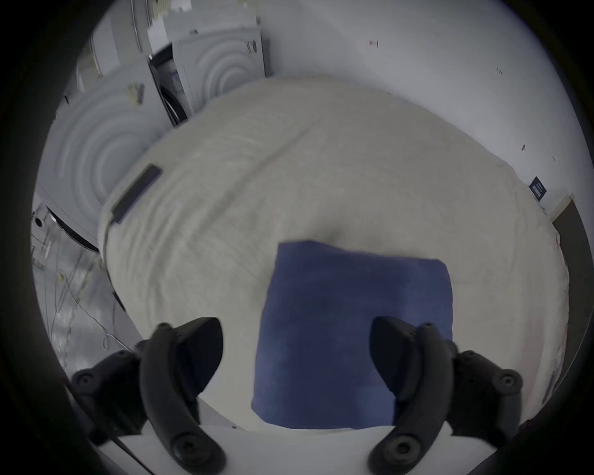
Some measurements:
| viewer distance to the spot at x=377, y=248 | 21.9 centimetres. |
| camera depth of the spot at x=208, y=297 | 19.8 centimetres. |
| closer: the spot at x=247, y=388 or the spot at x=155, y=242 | The spot at x=247, y=388. |
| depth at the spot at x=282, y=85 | 54.5 centimetres. |
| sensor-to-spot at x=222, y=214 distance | 25.1 centimetres. |
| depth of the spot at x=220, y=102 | 49.8 centimetres. |
